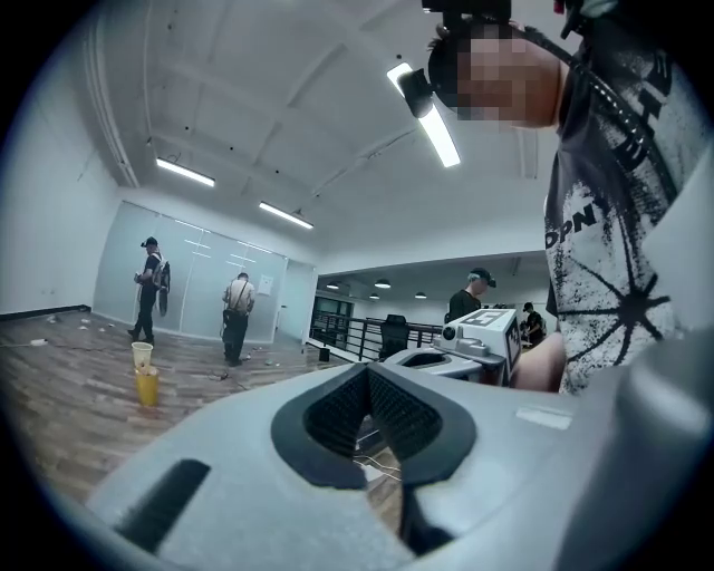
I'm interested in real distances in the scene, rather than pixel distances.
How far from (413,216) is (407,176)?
2.384 feet

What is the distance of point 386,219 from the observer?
3301 mm

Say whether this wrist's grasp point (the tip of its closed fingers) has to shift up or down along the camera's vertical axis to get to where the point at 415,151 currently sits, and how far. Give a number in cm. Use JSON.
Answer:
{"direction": "up", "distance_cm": 199.2}

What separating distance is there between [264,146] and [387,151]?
206.9cm

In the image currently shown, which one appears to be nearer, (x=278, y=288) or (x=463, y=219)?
(x=463, y=219)

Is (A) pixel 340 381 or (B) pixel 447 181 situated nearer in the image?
(A) pixel 340 381

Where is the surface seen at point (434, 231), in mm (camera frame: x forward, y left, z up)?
(2618, -1240, 894)

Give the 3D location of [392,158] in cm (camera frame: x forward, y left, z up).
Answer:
(221.5, -48.8, 193.8)

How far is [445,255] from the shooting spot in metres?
2.45

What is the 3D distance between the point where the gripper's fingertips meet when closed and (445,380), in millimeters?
51

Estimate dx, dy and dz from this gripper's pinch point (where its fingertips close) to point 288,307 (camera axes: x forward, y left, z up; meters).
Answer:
(4.065, 1.883, -0.536)

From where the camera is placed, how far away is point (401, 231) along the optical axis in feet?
10.01

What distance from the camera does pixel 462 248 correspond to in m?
2.29

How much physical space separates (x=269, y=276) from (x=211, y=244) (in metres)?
1.53

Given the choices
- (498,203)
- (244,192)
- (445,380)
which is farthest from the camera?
(244,192)

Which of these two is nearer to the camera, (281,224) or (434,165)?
(434,165)

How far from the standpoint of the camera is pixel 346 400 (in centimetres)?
8.2

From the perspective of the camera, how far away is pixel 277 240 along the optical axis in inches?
154.76

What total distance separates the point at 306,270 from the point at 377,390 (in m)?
4.66

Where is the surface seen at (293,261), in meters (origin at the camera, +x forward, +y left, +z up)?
(4.259, 1.753, 0.614)

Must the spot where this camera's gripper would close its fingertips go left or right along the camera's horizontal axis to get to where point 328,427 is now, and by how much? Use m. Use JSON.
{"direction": "left", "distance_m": 0.023}

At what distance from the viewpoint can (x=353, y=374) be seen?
0.309ft

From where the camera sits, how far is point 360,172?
2565 millimetres

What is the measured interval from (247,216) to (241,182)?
2.685ft

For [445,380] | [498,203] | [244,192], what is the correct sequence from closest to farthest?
[445,380] → [498,203] → [244,192]

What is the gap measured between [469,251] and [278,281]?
4.09 metres

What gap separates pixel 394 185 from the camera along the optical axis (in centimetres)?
269.9
